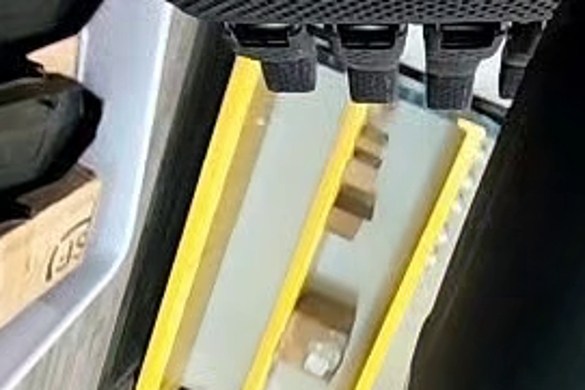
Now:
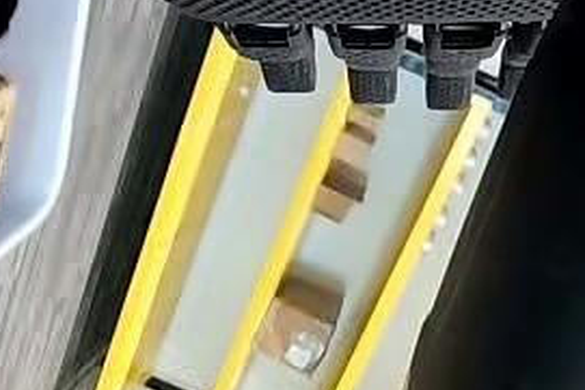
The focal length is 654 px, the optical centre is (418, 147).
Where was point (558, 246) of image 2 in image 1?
on the gripper
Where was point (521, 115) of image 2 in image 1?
on the gripper
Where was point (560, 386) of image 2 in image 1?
on the gripper
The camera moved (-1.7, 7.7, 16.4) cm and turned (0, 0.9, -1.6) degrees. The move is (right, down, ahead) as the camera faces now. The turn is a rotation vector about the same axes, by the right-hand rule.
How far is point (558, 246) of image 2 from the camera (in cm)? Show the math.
Same point in image 1: it moves with the camera, so can't triangulate
Depth ~ 6.3 cm
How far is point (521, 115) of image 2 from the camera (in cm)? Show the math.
Same point in image 1: it moves with the camera, so can't triangulate
Depth ~ 6.4 cm
